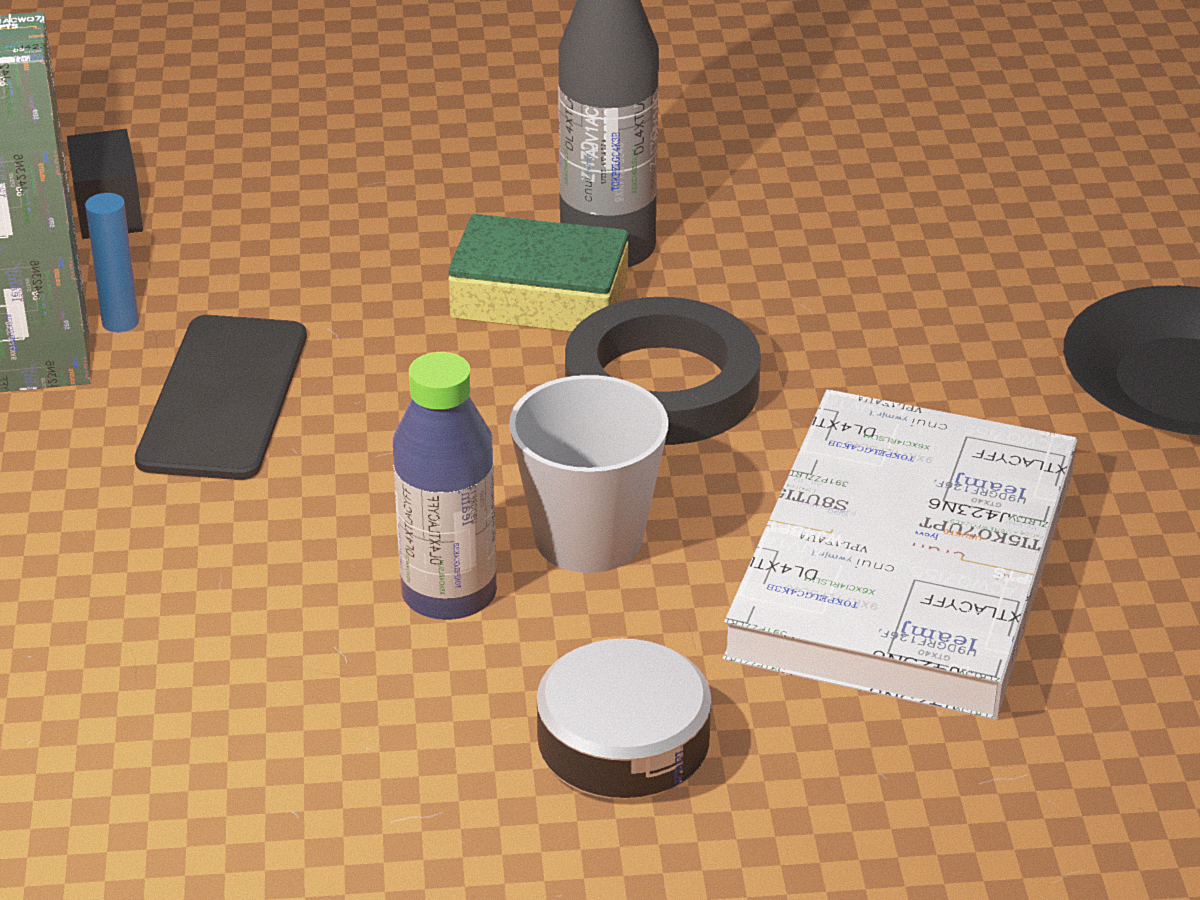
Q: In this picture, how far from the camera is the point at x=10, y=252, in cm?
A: 150 centimetres.
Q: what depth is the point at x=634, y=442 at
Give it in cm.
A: 144 centimetres.
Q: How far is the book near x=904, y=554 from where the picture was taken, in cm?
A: 140 centimetres.
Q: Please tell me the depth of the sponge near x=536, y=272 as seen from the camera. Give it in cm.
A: 159 centimetres.
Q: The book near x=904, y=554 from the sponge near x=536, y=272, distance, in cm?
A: 32 centimetres.
